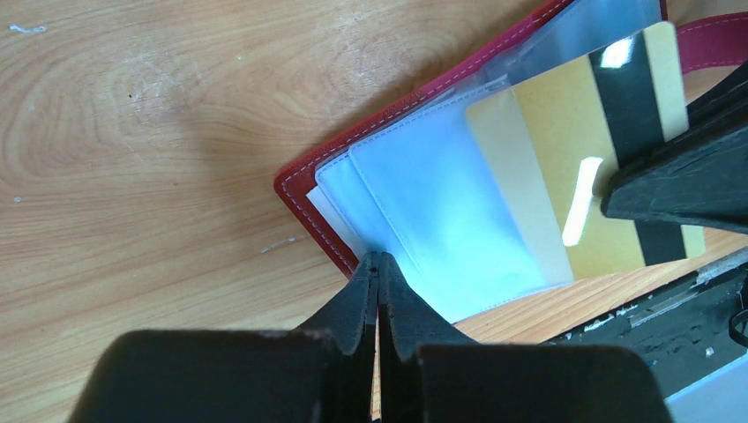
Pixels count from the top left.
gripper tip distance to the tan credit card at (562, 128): 0.079 m.
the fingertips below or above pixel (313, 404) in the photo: Above.
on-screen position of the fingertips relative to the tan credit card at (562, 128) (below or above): Below.
